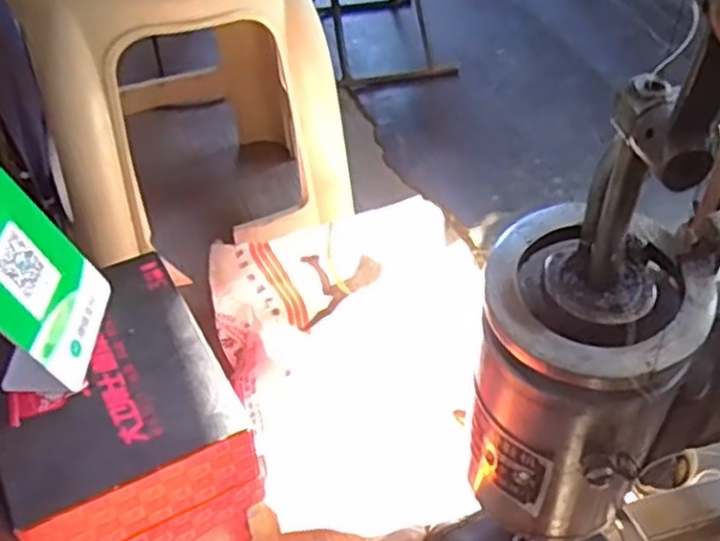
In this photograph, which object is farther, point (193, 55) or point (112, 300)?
point (193, 55)

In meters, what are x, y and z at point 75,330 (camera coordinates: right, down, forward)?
(-0.216, 0.047, 0.612)

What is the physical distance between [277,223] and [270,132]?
0.281m

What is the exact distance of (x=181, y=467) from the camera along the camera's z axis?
567 millimetres

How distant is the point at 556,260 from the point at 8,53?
75.2 centimetres

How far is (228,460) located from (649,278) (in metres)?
0.460

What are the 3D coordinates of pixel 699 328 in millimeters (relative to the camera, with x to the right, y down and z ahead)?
(83, 14, 175)

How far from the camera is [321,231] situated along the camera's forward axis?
822 millimetres

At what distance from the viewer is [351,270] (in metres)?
0.814

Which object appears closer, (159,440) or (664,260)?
(664,260)

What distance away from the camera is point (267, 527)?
750 millimetres

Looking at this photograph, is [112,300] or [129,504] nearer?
[129,504]

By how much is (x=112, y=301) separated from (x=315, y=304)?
8.98 inches

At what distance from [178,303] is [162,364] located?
2.43 inches

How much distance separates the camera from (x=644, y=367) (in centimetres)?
17.0

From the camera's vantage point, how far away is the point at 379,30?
1.328 metres

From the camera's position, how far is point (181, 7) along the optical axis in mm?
699

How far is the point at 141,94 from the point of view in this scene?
1.012 meters

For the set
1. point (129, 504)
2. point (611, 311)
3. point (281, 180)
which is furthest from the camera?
point (281, 180)

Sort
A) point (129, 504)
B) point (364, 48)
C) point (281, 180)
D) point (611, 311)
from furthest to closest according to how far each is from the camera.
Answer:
point (364, 48), point (281, 180), point (129, 504), point (611, 311)

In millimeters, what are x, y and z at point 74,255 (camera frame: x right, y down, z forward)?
(-223, -11, 631)

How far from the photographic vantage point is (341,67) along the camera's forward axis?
1235mm
